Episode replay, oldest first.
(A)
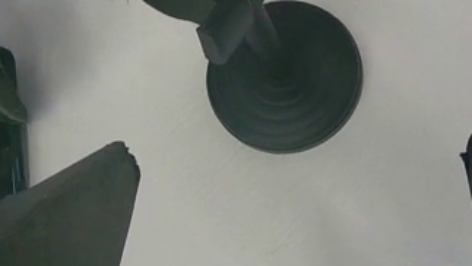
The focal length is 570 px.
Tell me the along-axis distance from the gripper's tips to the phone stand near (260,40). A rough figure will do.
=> 15 centimetres.
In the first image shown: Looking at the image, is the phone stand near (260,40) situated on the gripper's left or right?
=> Left.
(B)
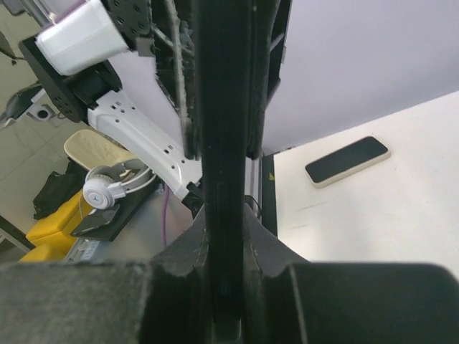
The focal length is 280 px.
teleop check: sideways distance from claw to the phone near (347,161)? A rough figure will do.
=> Right by 22 centimetres.
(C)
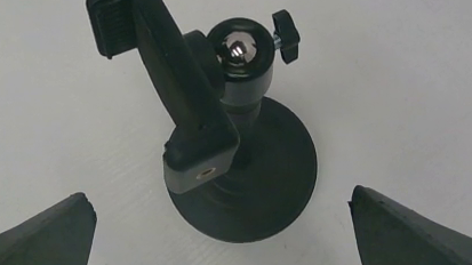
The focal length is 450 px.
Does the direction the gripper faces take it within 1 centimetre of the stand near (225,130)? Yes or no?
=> No.
